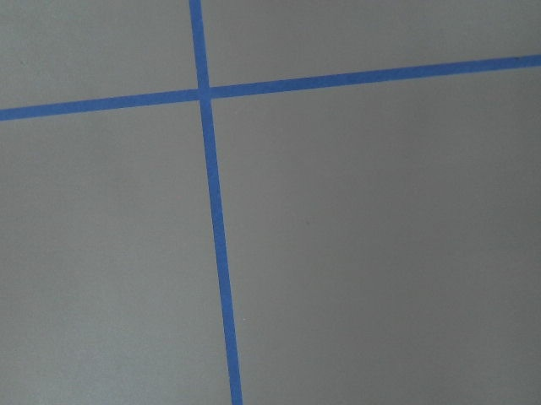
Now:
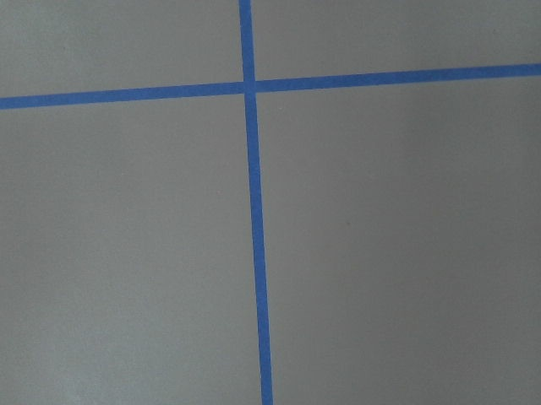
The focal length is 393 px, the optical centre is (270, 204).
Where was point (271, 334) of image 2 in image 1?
[237, 335]
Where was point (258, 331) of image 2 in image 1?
[224, 332]
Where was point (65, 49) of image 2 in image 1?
[22, 63]
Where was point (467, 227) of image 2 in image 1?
[423, 222]
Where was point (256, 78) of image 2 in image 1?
[210, 85]
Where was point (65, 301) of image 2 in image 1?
[33, 311]
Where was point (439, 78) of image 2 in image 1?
[389, 77]
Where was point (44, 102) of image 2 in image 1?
[4, 116]
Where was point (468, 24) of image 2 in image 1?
[415, 23]
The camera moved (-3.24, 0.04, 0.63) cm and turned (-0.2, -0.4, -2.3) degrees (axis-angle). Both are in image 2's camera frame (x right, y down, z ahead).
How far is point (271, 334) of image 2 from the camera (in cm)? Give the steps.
In image 1: (237, 335)
Lens distortion: small
Without the rotation = (237, 335) rotated by (0.2, 0.4, 2.3) degrees = (235, 332)
Parallax in x = 235 − 271 = -36 px
Pixels from centre = 235 − 270 = -35 px
Depth = (focal length × move right − pixels from centre × move ahead) / parallax = (393 × (-3.24) − (-35) × 0.63) / (-36) = (-1273.32 − (-22.05)) / (-36) = -1251.27 / (-36) = 34.8 cm
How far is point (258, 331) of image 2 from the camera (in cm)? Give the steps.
In image 1: (224, 332)
Lens distortion: small
Without the rotation = (224, 332) rotated by (0.2, 0.4, 2.3) degrees = (222, 328)
Parallax in x = 222 − 258 = -36 px
Pixels from centre = 222 − 270 = -48 px
Depth = (focal length × move right − pixels from centre × move ahead) / parallax = (393 × (-3.24) − (-48) × 0.63) / (-36) = (-1273.32 − (-30.24)) / (-36) = -1243.08 / (-36) = 34.5 cm
